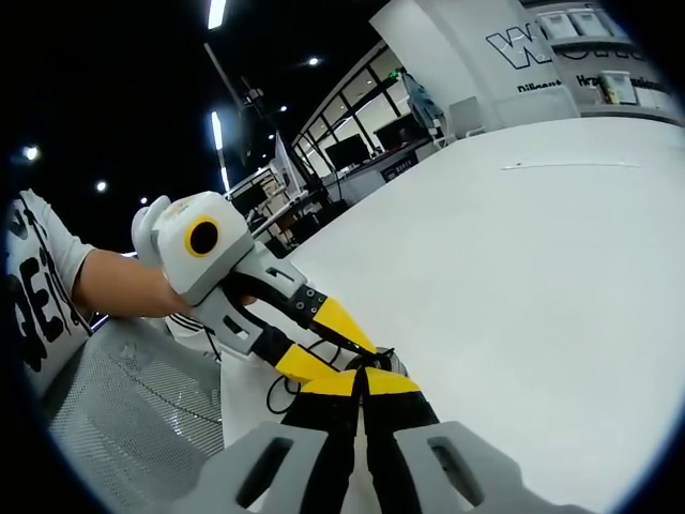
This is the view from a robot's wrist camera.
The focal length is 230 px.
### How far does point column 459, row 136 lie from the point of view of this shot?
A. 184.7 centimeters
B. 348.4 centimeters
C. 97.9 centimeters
A

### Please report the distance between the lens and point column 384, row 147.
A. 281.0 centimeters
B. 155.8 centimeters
A

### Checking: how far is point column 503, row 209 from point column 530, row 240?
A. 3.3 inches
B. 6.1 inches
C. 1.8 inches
A

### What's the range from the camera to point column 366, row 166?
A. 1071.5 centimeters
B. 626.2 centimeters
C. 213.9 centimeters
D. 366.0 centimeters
C

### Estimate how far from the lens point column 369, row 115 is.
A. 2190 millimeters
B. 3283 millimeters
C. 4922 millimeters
B

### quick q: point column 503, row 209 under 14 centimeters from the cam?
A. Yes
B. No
B

